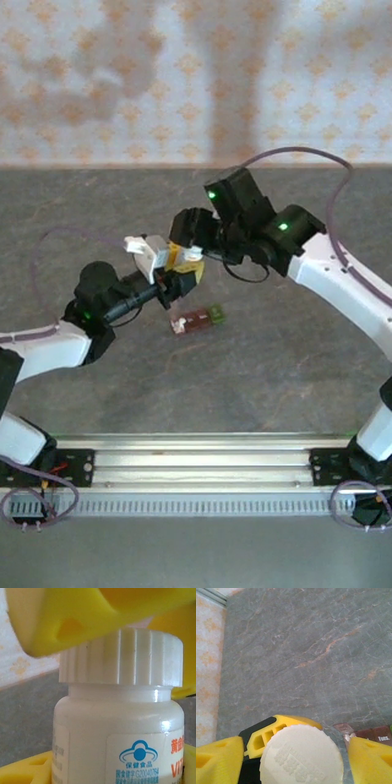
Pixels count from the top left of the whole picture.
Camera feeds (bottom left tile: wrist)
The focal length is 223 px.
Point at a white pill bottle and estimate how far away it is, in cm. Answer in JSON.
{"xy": [117, 731], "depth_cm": 5.6}
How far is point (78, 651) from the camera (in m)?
0.061
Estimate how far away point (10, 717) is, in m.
0.451
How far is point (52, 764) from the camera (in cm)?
6.9
